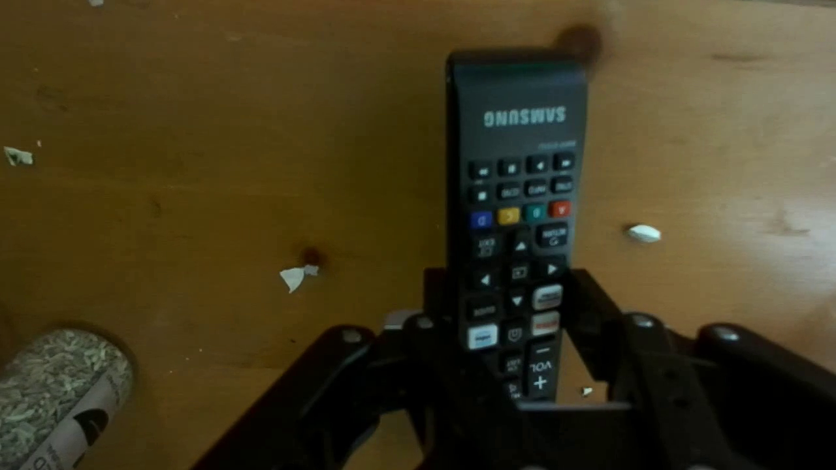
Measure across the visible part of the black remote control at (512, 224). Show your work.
Physical span ≈ 4.0 cm
Edges: (447, 225), (574, 224)
Span in the image = √((574 − 447)² + (225 − 224)²) = 127 px
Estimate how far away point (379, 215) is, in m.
0.18
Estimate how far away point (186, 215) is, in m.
0.18
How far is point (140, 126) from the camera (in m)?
0.17
